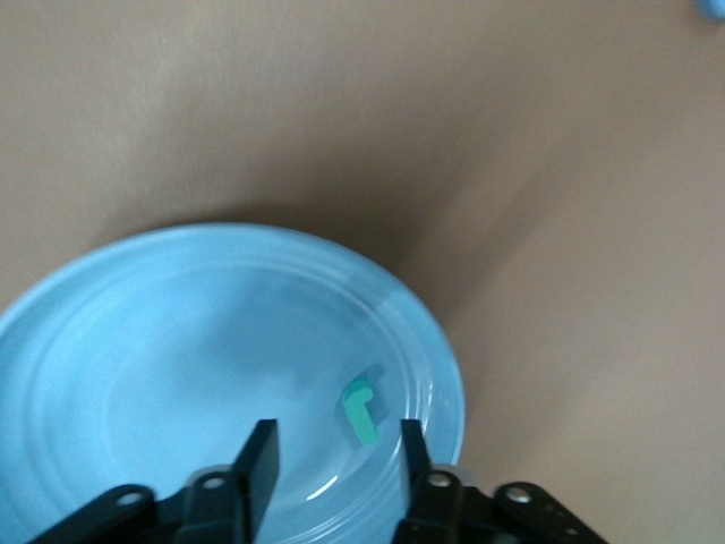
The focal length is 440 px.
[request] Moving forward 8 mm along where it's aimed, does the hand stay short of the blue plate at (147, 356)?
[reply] Yep
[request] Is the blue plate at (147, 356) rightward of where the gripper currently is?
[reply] Nope
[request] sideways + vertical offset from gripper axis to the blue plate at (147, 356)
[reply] Left 80 mm and up 28 mm
